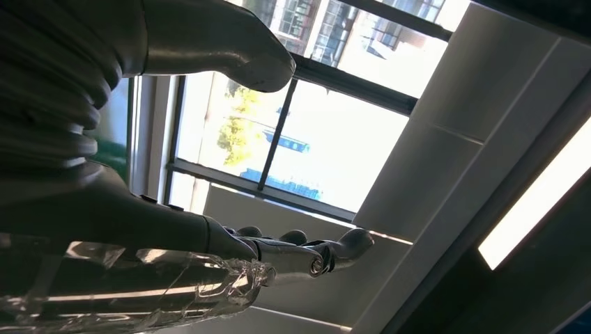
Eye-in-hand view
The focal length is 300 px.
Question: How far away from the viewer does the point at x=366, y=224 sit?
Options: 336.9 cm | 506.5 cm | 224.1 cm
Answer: 224.1 cm

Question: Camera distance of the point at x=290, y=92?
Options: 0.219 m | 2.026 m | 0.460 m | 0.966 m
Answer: 2.026 m

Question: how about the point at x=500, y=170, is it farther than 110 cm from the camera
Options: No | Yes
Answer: Yes

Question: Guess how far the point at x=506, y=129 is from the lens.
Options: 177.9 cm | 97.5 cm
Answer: 177.9 cm

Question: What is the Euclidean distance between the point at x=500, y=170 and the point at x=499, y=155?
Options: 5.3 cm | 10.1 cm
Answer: 10.1 cm

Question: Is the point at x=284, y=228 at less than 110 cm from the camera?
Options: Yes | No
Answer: No

